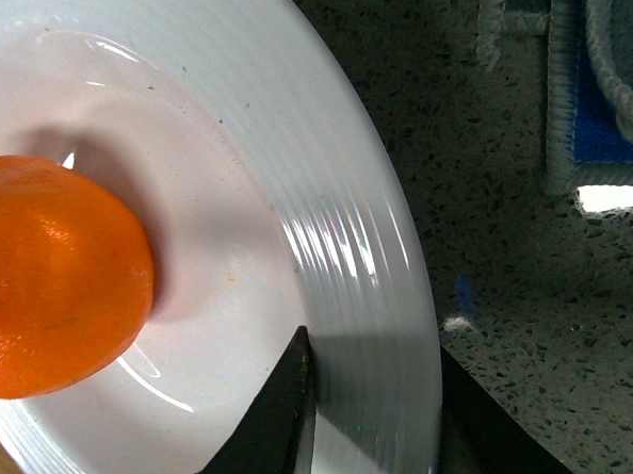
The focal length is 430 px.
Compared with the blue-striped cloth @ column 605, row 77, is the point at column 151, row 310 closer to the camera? Nope.
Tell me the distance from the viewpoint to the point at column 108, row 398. About 6.6in.
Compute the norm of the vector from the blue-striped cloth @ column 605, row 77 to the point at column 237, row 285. About 4.1in.
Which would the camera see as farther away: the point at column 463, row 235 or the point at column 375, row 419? The point at column 463, row 235.
